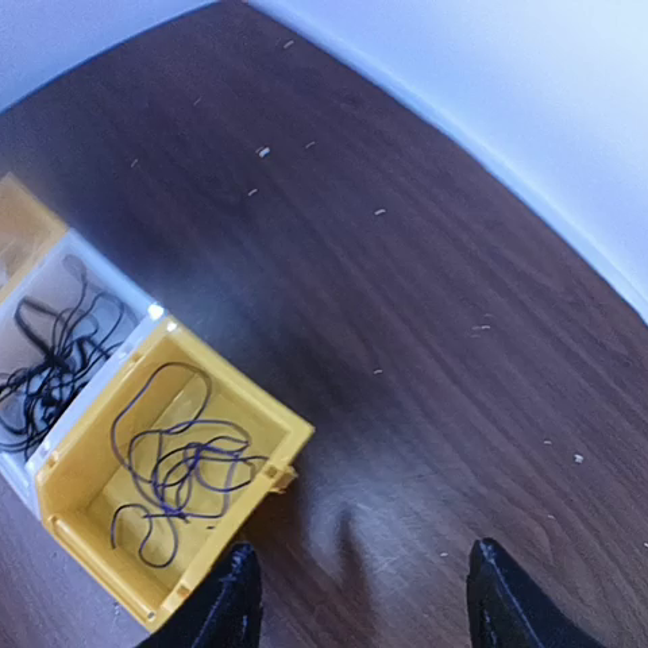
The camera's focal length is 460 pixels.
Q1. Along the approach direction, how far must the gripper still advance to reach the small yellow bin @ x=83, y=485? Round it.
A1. ~14 centimetres.

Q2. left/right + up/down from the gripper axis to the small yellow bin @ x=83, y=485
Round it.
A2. Left 19 centimetres; down 13 centimetres.

